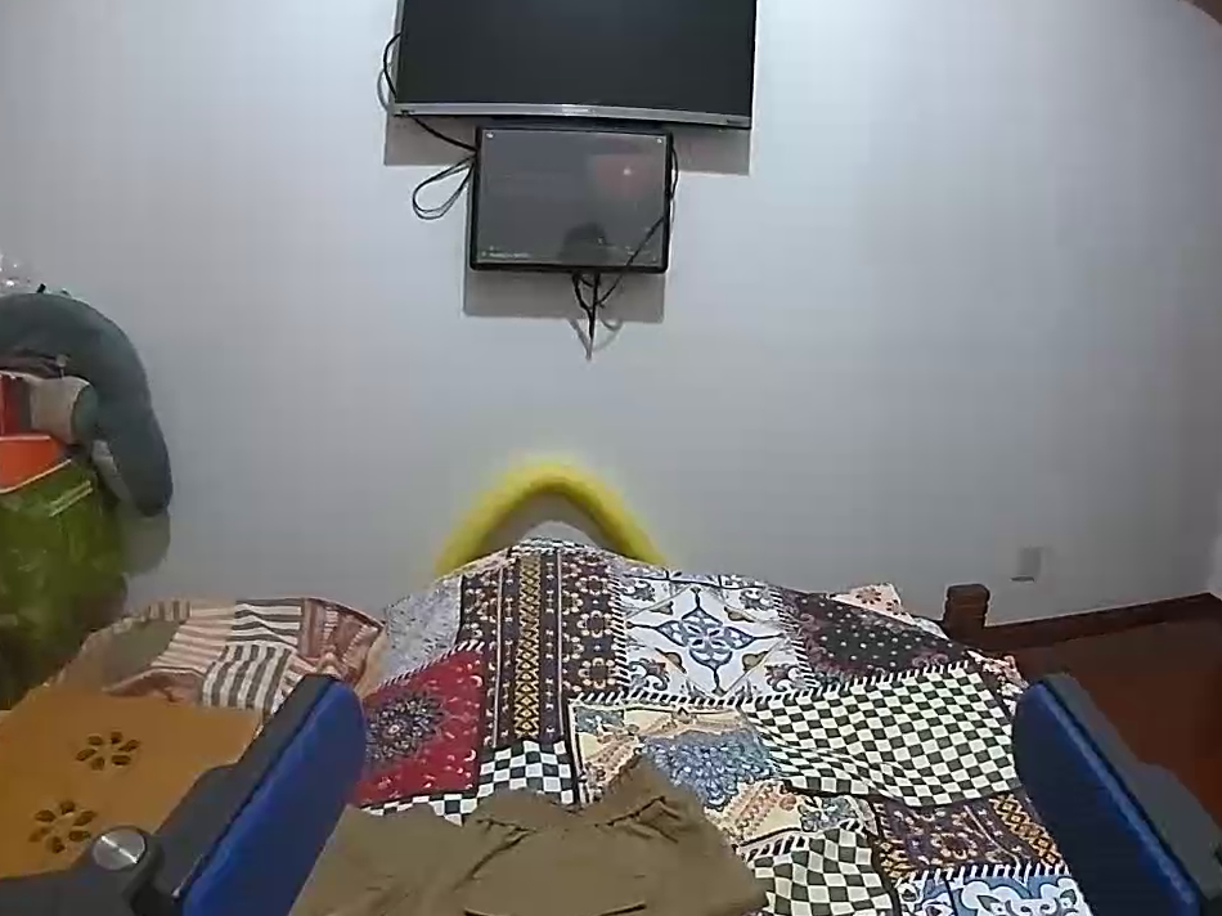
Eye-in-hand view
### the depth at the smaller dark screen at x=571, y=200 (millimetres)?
about 1477 mm

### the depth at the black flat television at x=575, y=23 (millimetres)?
about 1390 mm

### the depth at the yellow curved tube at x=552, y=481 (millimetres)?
about 1649 mm

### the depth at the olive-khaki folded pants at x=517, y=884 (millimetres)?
about 461 mm

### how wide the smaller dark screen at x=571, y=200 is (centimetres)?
about 39.6 cm

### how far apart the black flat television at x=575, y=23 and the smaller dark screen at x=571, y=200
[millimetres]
about 367 mm

